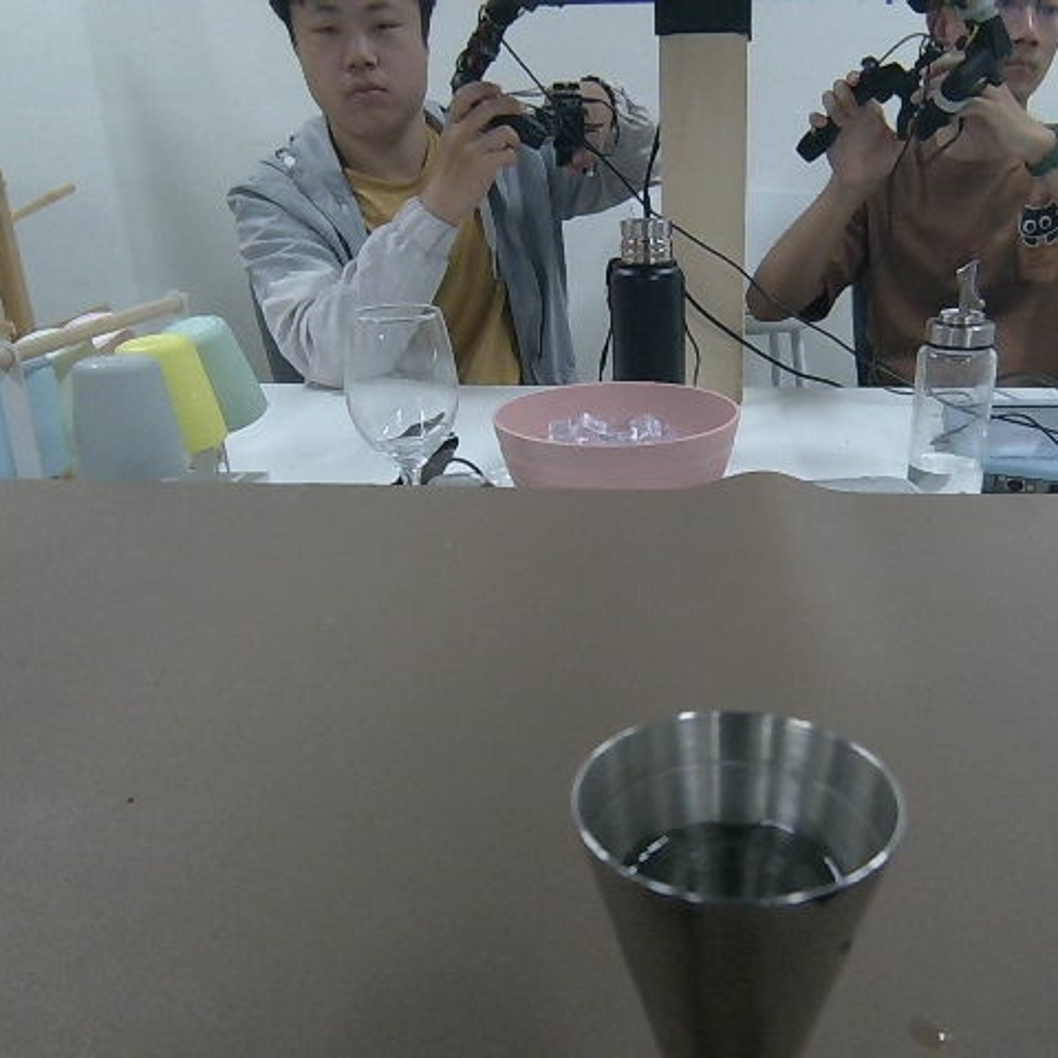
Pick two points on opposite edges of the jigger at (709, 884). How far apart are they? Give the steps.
Actual size ~ 3.6 cm
Edges: (600, 884), (873, 884)
Apparent size = 873 - 600 = 273 px
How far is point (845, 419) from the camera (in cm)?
112.7
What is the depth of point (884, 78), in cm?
113.7
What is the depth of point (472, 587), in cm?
48.8
